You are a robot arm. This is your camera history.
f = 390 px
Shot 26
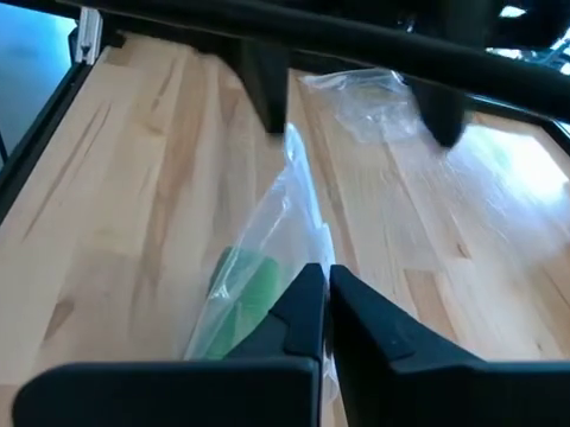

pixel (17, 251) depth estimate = 263 millimetres
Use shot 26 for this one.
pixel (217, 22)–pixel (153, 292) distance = 232 millimetres
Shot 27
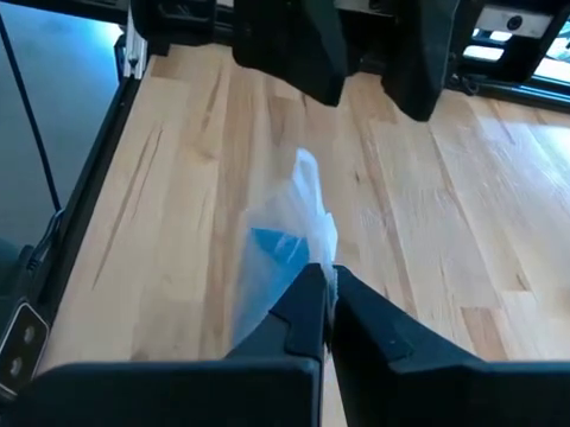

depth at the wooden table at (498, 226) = 415 millimetres
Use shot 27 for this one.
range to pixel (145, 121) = 399 millimetres
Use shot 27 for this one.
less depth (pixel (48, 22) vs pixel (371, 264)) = Pixel (371, 264)
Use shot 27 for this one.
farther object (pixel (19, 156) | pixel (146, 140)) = Pixel (19, 156)
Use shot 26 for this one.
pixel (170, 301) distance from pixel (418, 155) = 368 millimetres
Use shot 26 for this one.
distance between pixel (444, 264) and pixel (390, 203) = 85 millimetres
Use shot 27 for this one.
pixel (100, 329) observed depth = 263 millimetres
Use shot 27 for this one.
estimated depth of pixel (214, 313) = 287 millimetres
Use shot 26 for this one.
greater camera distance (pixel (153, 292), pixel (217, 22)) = Pixel (153, 292)
